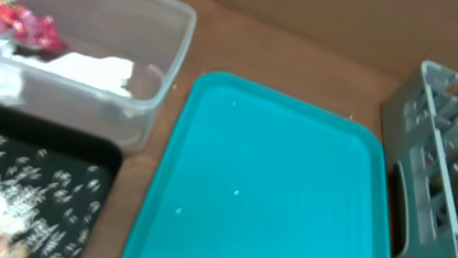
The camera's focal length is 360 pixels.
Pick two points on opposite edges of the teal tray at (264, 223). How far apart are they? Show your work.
True size ~ 31.5 cm
Edges: (135, 223), (388, 223)
Size in pixels = 388 - 135 = 253 px
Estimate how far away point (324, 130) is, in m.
0.56
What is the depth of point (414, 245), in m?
0.44
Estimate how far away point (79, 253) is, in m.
0.34
